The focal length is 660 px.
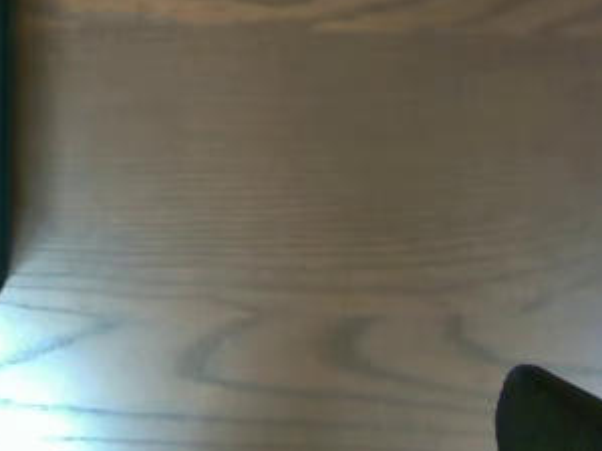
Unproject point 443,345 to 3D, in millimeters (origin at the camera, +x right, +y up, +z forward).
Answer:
(90, -77, 462)

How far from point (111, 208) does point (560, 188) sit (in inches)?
11.37

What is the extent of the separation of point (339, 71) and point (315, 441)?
24.2 cm

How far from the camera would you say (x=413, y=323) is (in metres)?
0.45

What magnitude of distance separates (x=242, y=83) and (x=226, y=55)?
0.02 metres

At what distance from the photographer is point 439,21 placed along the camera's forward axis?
0.42 meters

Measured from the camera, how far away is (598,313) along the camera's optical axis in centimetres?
48.5

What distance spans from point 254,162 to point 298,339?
11.9 centimetres

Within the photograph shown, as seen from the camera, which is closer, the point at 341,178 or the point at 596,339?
the point at 341,178

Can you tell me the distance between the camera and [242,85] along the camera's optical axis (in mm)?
395

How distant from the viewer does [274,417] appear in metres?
0.44

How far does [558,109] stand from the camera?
449mm

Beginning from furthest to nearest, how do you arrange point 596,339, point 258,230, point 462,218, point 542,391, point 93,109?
point 596,339
point 462,218
point 258,230
point 93,109
point 542,391

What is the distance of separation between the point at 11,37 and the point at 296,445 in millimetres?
318

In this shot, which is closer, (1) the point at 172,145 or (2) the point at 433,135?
(1) the point at 172,145

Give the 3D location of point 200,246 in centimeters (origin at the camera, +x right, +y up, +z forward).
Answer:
(-6.4, -1.3, 40.8)

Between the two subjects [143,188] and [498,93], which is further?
[498,93]

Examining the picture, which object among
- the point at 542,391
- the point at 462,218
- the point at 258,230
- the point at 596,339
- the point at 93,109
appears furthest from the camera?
the point at 596,339

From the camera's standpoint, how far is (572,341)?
484 mm

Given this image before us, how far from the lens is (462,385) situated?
471 millimetres

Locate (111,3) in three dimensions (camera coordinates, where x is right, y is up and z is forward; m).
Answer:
(-0.111, 0.132, 0.366)

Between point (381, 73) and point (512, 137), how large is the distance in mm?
96

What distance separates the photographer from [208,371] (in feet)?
1.39
